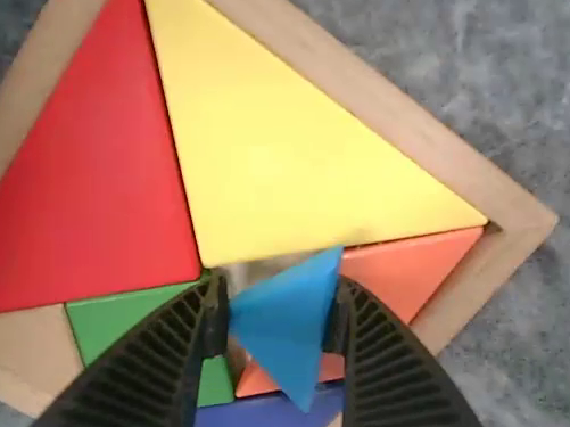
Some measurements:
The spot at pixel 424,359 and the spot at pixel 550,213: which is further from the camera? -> the spot at pixel 550,213
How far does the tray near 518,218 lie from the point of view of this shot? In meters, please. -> approx. 0.132 m
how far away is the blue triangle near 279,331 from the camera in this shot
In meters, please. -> approx. 0.120 m
